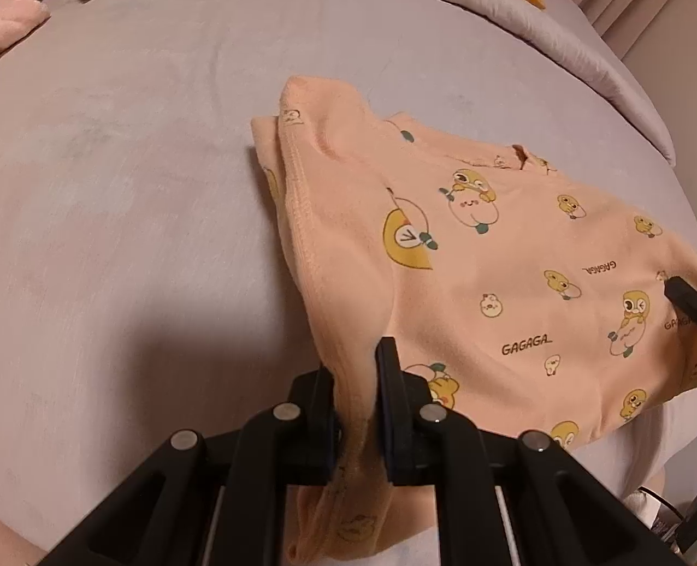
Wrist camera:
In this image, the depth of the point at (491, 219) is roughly 190 mm.
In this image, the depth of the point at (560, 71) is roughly 443 mm.
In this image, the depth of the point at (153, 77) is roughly 174 mm.
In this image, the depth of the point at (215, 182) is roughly 158 mm.
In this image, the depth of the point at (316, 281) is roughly 107 mm.
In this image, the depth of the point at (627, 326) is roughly 163 mm.
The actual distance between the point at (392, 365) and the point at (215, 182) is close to 128 mm.
